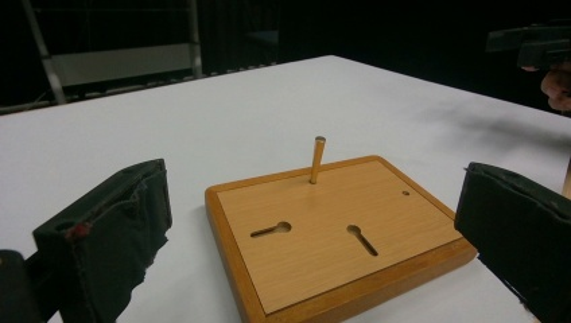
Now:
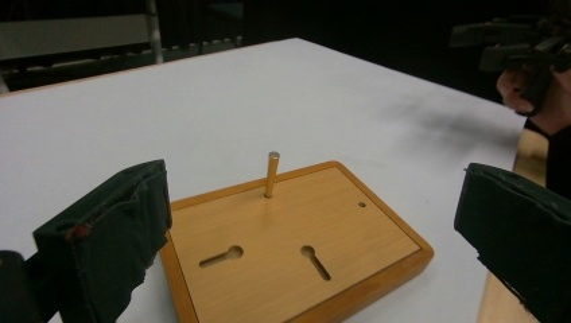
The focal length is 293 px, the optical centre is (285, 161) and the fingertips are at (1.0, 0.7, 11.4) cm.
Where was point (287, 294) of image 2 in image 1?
[335, 264]
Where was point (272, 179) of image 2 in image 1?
[316, 168]
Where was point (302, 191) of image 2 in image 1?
[345, 179]
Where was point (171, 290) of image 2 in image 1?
[225, 254]
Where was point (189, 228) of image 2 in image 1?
[239, 205]
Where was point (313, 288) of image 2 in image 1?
[360, 261]
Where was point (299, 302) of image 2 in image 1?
[348, 272]
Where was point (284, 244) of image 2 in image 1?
[331, 223]
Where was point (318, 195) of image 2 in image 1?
[361, 183]
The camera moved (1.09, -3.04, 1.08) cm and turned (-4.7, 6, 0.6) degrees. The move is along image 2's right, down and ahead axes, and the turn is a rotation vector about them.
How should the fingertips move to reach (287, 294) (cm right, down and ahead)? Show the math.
In image 1: (335, 264)
Lens distortion: small
Without the rotation = (335, 264) rotated by (4.7, -6, -0.6) degrees = (304, 236)
Disparity in y = 236 - 294 = -58 px
Pixels from centre = 236 - 161 = 75 px
Depth = (focal length * move down - pixels from centre * move ahead) / disparity = (293 * (-3.04) - 75 * 1.08) / (-58) = (-890.72 - 81) / (-58) = -971.72 / (-58) = 16.8 cm
Right of the camera = (x - centre x) * depth / focal length = (287 - 285) * 16.8 / 293 = 0.1 cm
Down from the camera = (y - centre y) * depth / focal length = (294 - 161) * 16.8 / 293 = 7.6 cm
Offset = (right, down, depth) - fingertips = (0.1, 7.6, 16.8) - (1.0, 0.7, 11.4) = (-0.9, 6.9, 5.4) cm
Would closing now pinch that exact spot? no
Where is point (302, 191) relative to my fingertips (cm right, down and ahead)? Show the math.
In image 1: (345, 179)
Lens distortion: small
Without the rotation = (345, 179) rotated by (4.7, -6, -0.6) degrees = (314, 154)
Disparity in y = 154 - 191 = -37 px
Pixels from centre = 154 - 161 = -7 px
Depth = (focal length * move down - pixels from centre * move ahead) / disparity = (293 * (-3.04) - (-7) * 1.08) / (-37) = (-890.72 - (-7.56)) / (-37) = -883.16 / (-37) = 23.9 cm
Right of the camera = (x - centre x) * depth / focal length = (302 - 285) * 23.9 / 293 = 1.4 cm
Down from the camera = (y - centre y) * depth / focal length = (191 - 161) * 23.9 / 293 = 2.4 cm
Offset = (right, down, depth) - fingertips = (1.4, 2.4, 23.9) - (1.0, 0.7, 11.4) = (0.4, 1.7, 12.5) cm
Would closing now pinch that exact spot? no
